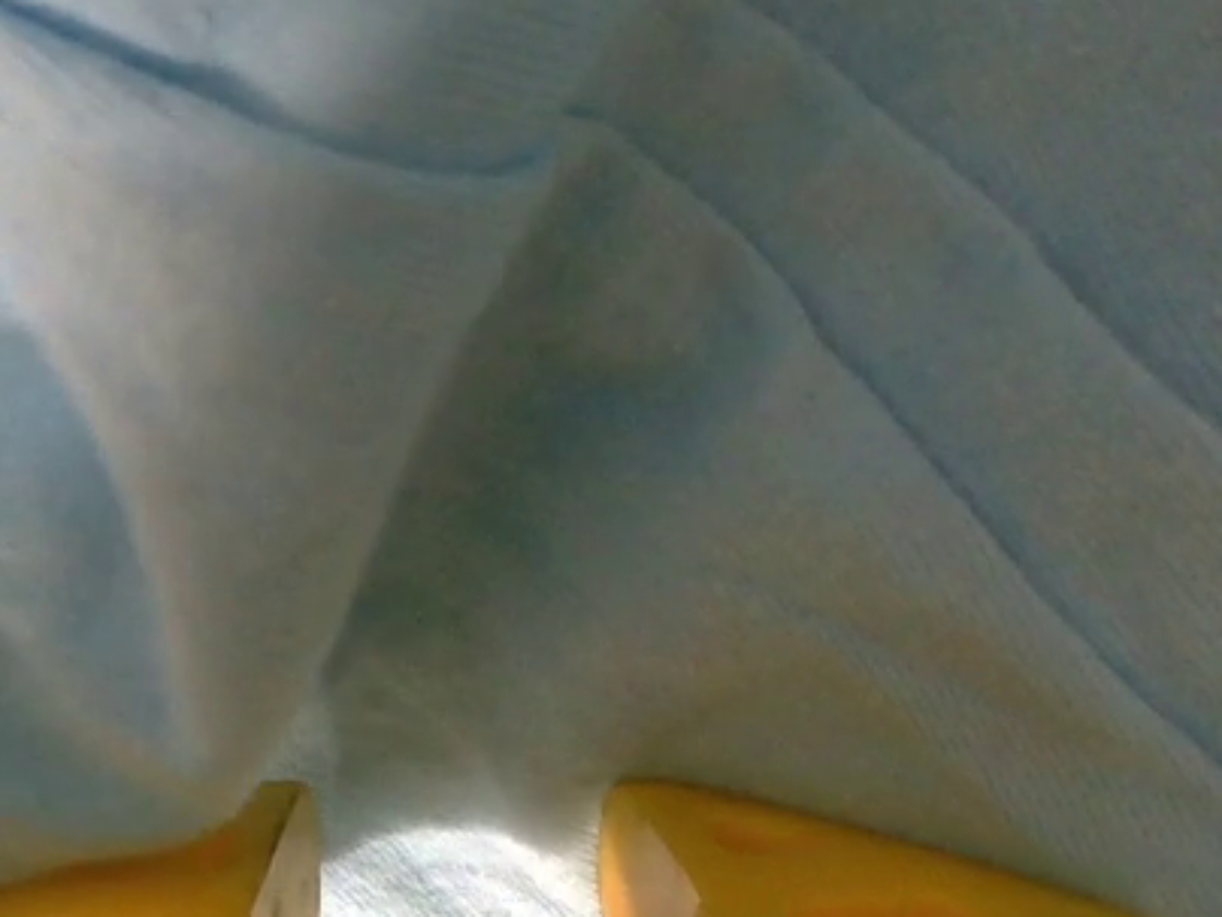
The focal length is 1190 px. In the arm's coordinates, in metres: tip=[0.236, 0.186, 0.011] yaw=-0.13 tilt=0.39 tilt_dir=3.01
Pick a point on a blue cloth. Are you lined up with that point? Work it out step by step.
Blue cloth: pixel (848, 49)
Going straight down, the gripper lands at: (495, 797)
Error right in the image ≈ 0.019 m
Error up in the image ≈ 0.060 m
Image right, in the arm's axes = (cos(yaw), sin(yaw)) = (cos(-0.13), sin(-0.13)) = (0.992, -0.130)
Image up, in the arm's axes = (-sin(yaw), cos(yaw)) = (0.130, 0.992)
Move = error right * image right + error up * image up = 0.019 * (0.992, -0.130) + 0.060 * (0.130, 0.992) = (0.027, 0.057) m
Target = tip + move = (0.236, 0.186) + (0.027, 0.057) = (0.263, 0.243) m
Distance to move = sqrt(0.027^2 + 0.057^2) = 0.063 m
Lined up (within 0.02 m)? 0.063 >= 0.02, so no
